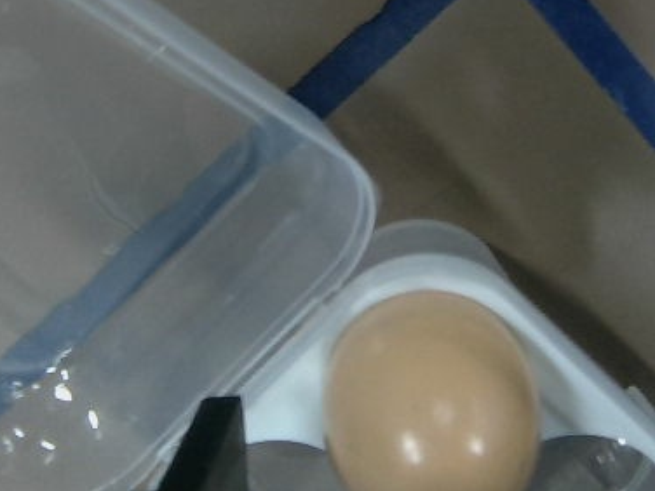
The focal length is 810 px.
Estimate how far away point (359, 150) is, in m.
0.185
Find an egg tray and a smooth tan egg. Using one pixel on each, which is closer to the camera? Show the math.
Egg tray: at (286, 411), depth ~ 15.9 cm
Smooth tan egg: at (431, 390), depth ~ 13.6 cm
Depths: 13.6 < 15.9
Answer: smooth tan egg
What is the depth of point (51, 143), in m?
0.180
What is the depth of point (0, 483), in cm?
20.3
